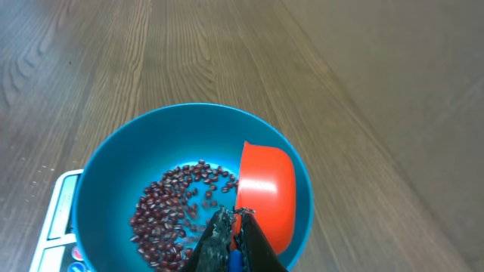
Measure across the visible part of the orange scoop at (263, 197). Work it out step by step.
Real size: about 2.9 cm
Opposite edges: (237, 194), (295, 201)
Size in pixels = sqrt((295 - 237)^2 + (201 - 194)^2) = 58 px
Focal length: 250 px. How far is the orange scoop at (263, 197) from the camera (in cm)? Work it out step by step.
Depth = focal length * real size / size in pixels = 250 * 2.9 / 58 = 12.5 cm
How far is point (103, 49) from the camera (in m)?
0.45
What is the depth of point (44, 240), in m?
0.22
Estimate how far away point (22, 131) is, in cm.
30.5
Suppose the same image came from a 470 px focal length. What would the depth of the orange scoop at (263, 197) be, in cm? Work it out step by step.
Depth = focal length * real size / size in pixels = 470 * 2.9 / 58 = 23.5 cm
